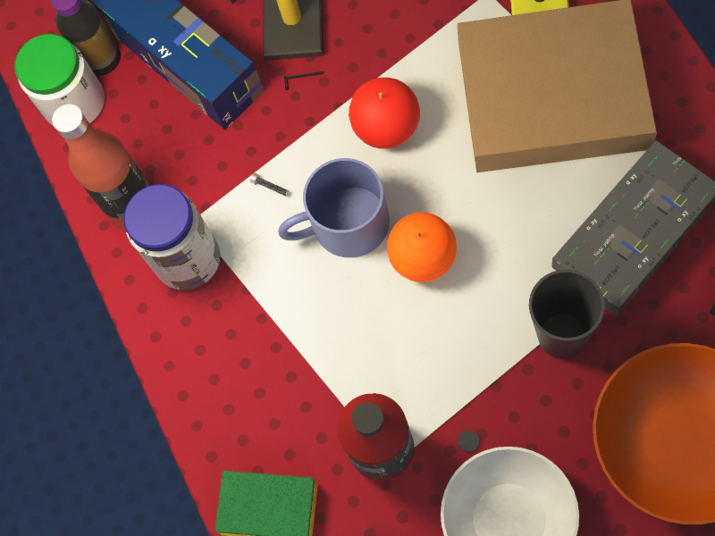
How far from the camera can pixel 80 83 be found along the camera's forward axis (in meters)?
1.425

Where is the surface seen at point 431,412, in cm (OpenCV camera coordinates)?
(7.8, 15.2, 133.1)

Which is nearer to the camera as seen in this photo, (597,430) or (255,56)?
(597,430)

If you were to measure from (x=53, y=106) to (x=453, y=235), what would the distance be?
479 millimetres

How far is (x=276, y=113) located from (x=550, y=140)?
0.323 meters

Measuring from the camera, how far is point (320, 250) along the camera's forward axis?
1406 millimetres

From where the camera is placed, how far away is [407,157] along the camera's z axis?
4.698 feet

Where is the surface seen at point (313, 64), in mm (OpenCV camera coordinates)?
(-52, -240, 1488)

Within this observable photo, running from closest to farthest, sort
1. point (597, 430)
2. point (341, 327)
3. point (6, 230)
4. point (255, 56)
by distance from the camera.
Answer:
1. point (597, 430)
2. point (341, 327)
3. point (255, 56)
4. point (6, 230)

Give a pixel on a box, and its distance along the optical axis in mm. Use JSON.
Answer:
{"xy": [555, 86], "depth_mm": 1391}

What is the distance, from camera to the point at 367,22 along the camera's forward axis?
4.916ft

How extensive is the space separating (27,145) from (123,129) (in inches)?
36.55

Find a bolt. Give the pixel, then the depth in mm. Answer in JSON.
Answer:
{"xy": [268, 185], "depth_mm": 1430}

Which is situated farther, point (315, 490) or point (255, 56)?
point (255, 56)

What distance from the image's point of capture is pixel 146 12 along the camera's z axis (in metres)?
1.453

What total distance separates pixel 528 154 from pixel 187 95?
1.329ft

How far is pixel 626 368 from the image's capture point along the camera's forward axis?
1.283m

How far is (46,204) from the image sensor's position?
230.4 cm

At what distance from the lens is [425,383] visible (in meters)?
1.342
